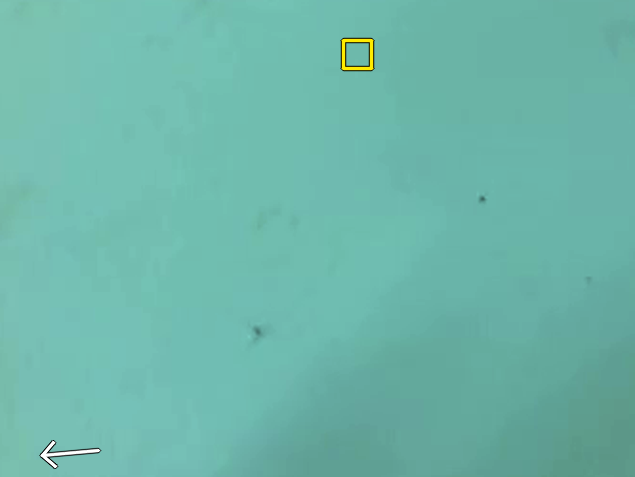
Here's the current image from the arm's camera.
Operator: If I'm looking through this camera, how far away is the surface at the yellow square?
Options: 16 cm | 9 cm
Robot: 16 cm
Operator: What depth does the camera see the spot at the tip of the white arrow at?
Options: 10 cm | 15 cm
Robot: 15 cm
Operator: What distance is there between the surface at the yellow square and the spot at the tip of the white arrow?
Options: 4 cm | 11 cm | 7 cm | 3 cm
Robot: 7 cm
